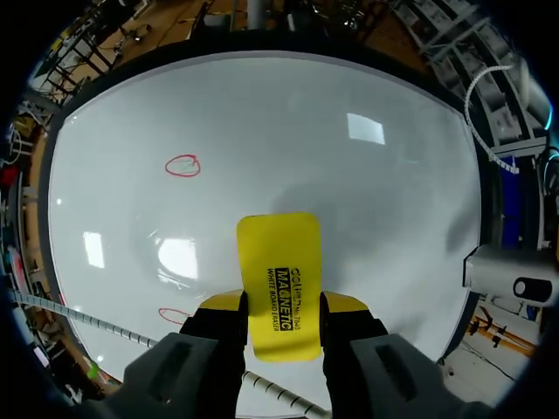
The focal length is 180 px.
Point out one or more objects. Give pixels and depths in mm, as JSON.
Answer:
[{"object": "eraser", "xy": [279, 279], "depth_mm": 94}]

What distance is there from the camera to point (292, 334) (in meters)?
0.094

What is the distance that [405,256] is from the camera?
185mm

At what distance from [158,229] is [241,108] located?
0.150 metres

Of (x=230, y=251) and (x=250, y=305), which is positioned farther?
(x=230, y=251)

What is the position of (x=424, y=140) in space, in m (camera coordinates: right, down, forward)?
(0.197, -0.101, 0.186)

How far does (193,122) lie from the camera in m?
0.159

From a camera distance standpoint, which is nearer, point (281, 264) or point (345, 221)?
point (281, 264)

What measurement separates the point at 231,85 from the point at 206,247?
6.88 inches

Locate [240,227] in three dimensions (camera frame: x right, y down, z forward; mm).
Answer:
(-23, 7, 96)

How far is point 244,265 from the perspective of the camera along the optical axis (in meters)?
0.096

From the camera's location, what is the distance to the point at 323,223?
0.174m

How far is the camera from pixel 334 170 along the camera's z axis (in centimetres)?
17.4

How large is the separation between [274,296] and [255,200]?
3.75 inches

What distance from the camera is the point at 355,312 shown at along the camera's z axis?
0.250 ft

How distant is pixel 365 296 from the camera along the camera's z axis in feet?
0.594

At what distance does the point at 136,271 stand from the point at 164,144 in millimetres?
148
